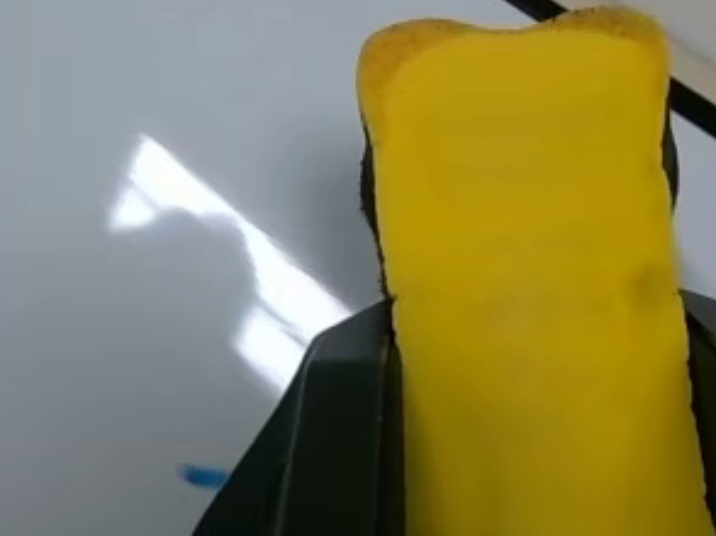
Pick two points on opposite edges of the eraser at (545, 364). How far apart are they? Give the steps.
Actual span ~ 2.5 cm
Opposite edges: (404, 378), (687, 352)
Span in the image = sqrt((687 - 404)**2 + (378 - 352)**2) = 284 px
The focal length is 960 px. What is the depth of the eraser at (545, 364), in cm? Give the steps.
Distance = focal length * actual span / span in the image = 960 * 2.5 / 284 = 8.5 cm
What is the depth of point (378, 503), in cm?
6.9
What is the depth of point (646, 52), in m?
0.10
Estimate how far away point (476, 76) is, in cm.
9.7
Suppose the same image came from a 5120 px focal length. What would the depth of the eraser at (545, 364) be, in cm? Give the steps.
Distance = focal length * actual span / span in the image = 5120 * 2.5 / 284 = 45.1 cm
